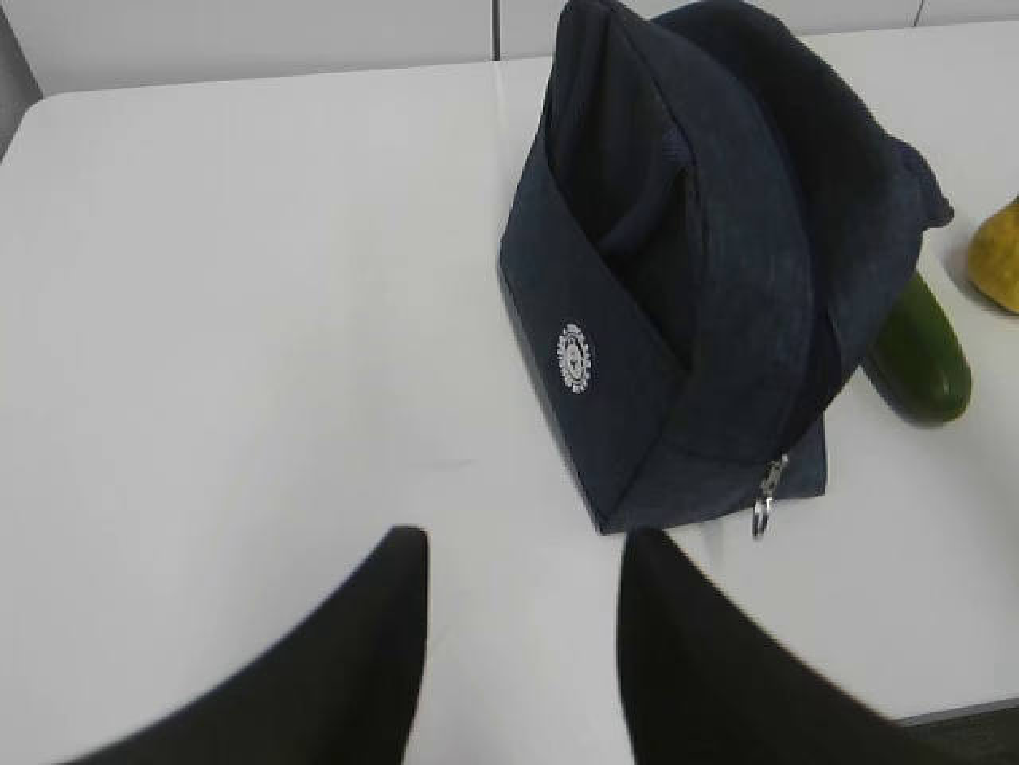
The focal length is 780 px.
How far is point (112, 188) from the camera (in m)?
0.564
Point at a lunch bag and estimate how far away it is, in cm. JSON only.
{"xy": [701, 286], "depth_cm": 26.5}
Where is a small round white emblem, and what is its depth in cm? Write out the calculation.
Location: (577, 356)
Edges: (573, 324), (573, 392)
Apparent size = 392 - 324 = 68 px
True size ≈ 3.5 cm
Distance from the camera = focal length · true size / apparent size = 780 · 3.5 / 68 = 40.1 cm
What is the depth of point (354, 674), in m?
0.076
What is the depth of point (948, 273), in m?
0.507
